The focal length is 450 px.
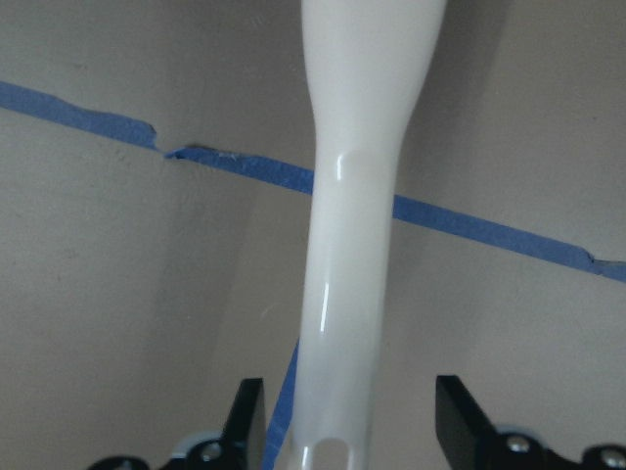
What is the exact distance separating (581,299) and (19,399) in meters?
0.268

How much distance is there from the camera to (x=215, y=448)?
0.109 metres

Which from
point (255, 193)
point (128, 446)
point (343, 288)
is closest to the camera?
point (343, 288)

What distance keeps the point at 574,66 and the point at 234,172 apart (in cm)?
13.3

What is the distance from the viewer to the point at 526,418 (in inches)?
8.85

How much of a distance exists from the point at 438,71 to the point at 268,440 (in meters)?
0.188

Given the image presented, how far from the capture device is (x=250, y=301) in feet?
0.659

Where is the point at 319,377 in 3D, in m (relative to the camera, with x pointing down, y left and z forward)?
(0.040, -0.001, 0.129)

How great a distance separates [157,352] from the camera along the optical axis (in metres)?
0.210

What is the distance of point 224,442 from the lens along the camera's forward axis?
115 millimetres

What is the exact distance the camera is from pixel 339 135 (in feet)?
0.390

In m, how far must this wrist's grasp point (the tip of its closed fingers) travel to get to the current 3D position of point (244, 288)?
0.067

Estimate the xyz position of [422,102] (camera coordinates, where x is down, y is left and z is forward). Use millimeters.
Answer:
(-50, -40, 170)

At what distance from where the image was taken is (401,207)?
185mm

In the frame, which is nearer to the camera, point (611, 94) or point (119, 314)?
point (611, 94)

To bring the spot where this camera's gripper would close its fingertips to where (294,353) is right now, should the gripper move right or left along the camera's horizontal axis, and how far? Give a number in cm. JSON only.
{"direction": "left", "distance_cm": 2.1}

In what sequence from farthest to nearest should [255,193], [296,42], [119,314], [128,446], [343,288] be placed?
[128,446] → [119,314] → [255,193] → [296,42] → [343,288]

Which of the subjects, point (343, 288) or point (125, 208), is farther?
point (125, 208)

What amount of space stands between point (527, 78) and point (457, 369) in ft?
0.427

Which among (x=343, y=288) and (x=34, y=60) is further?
(x=34, y=60)

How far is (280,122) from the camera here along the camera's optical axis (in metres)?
0.173

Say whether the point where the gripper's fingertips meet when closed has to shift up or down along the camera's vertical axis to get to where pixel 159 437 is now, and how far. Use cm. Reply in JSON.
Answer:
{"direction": "down", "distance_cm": 4.4}

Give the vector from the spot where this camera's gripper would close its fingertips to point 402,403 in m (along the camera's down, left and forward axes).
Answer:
(0.024, -0.031, 0.061)

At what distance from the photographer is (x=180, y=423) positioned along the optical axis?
0.226m

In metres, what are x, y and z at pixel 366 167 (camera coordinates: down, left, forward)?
(-0.018, -0.014, 0.121)

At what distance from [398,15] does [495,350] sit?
15.8 centimetres

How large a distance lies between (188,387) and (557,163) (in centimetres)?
19.0
